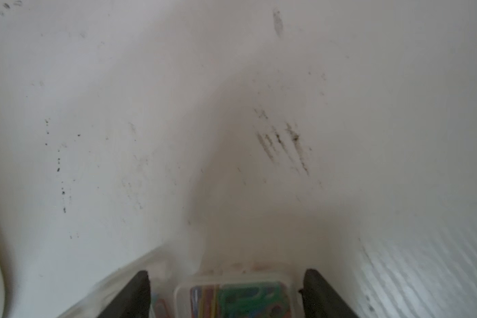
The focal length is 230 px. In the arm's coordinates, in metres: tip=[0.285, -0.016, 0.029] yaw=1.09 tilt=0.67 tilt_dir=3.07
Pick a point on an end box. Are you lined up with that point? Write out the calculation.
End box: at (236, 308)
Where the gripper would land, going straight down: (237, 270)
Gap right in the image ≈ 0.003 m
Gap up in the image ≈ -0.011 m
Image right, in the arm's axes = (cos(yaw), sin(yaw)) = (cos(1.09), sin(1.09)) = (0.462, 0.887)
Image up, in the arm's axes = (-sin(yaw), cos(yaw)) = (-0.887, 0.462)
Move = gap right · image right + gap up · image up = 0.003 · (0.462, 0.887) + (-0.011) · (-0.887, 0.462) = (0.011, -0.002) m
Goal = tip + move = (0.285, -0.016) + (0.011, -0.002) = (0.296, -0.018) m
Length of the move = √(0.011² + (-0.002)²) = 0.011 m
Lined up (within 0.02 m)? 0.011 < 0.02, so yes
